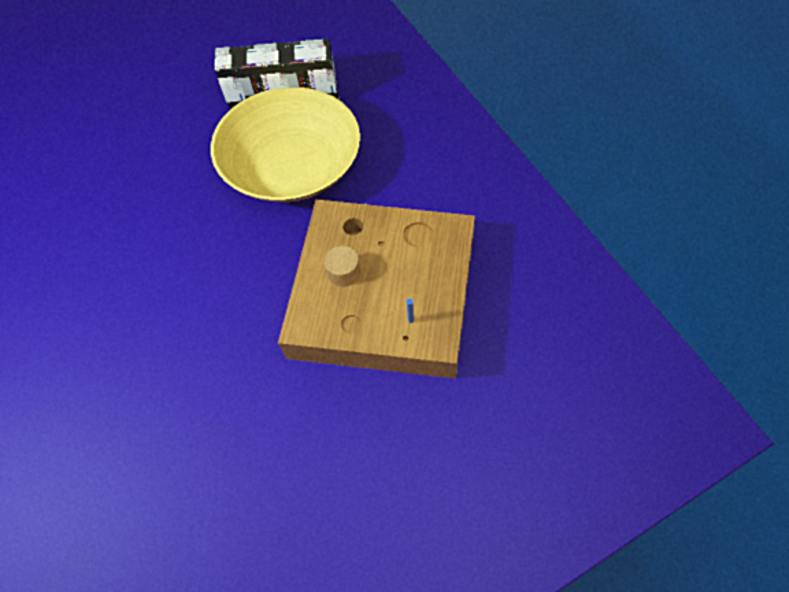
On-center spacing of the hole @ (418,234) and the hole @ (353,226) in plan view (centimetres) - 7.2 centimeters
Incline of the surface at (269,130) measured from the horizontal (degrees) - 38 deg
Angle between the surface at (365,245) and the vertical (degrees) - 90 deg
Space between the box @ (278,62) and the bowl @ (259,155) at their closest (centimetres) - 0.6 centimeters
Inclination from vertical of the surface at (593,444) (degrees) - 90 deg
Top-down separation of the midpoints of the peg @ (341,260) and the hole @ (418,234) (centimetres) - 9.2 centimeters
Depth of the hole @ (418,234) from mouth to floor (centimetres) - 0.4 centimeters
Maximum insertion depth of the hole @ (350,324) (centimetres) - 0.3 centimeters
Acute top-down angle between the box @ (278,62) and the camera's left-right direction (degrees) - 5 deg
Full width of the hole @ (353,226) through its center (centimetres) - 2.3 centimeters
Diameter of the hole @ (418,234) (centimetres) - 3.3 centimeters
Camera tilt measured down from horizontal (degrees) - 60 deg
